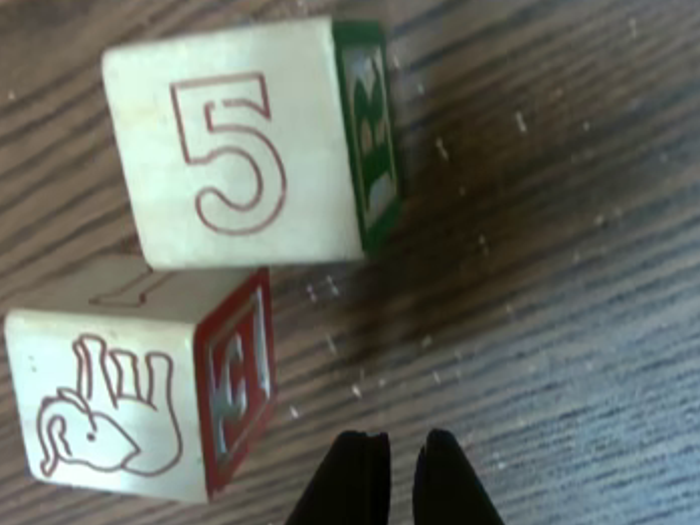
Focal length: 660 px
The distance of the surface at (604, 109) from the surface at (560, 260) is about 2.5 centimeters.
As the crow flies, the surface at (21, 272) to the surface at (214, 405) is 5.9 centimeters.
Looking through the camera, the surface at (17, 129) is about 12.2 centimeters away.
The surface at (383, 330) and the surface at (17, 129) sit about 7.6 centimeters from each other.
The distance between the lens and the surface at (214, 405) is 9.8 centimeters.
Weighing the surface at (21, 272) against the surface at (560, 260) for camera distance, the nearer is the surface at (560, 260).
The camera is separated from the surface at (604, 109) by 9.6 centimeters.
